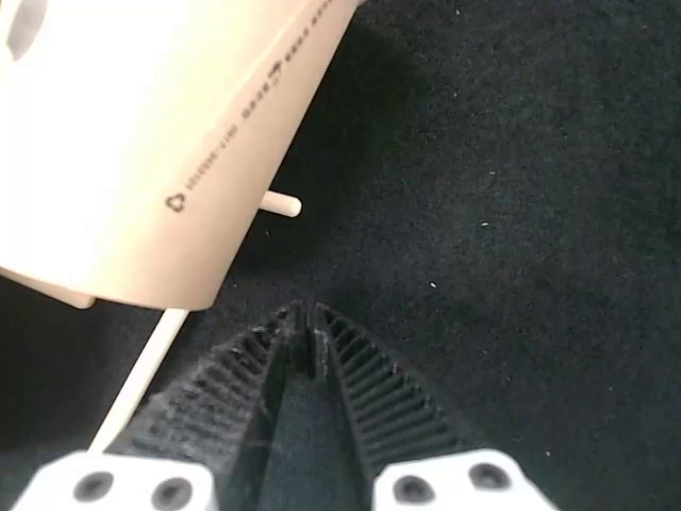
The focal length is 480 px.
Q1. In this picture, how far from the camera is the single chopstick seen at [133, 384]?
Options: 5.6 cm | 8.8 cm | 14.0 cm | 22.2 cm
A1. 14.0 cm

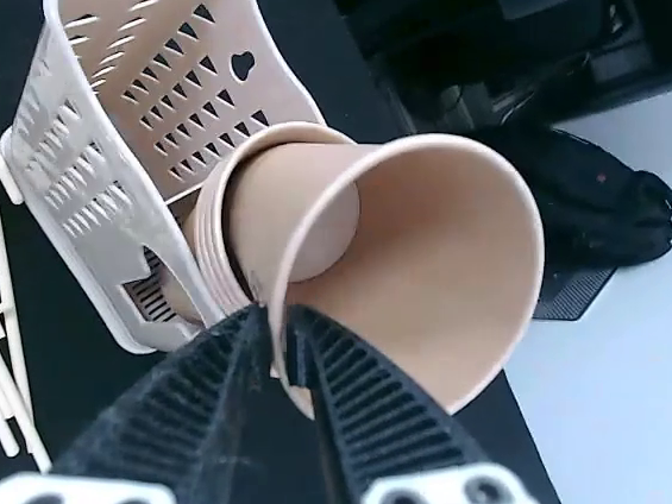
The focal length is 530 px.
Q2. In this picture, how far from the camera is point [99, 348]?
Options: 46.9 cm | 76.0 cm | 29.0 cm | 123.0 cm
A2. 29.0 cm

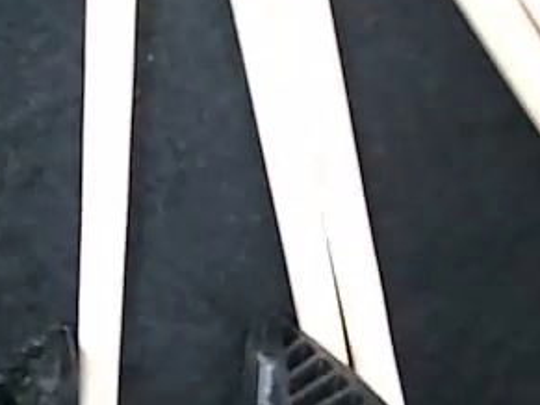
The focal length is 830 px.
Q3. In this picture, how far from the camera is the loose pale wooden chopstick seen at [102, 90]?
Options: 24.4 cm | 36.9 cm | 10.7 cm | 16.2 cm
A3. 10.7 cm

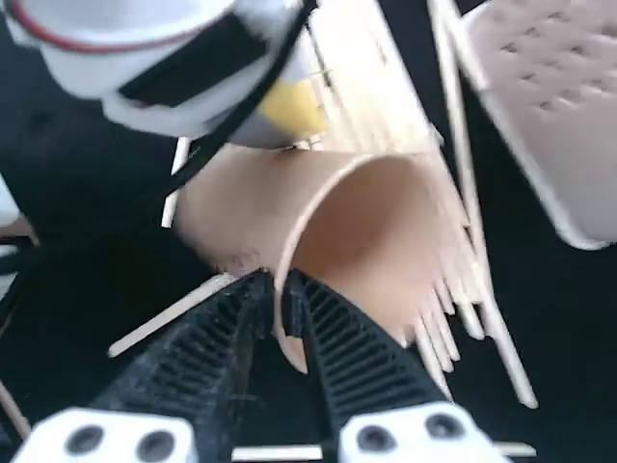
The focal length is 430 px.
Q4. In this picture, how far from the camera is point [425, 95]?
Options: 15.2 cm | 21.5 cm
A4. 21.5 cm

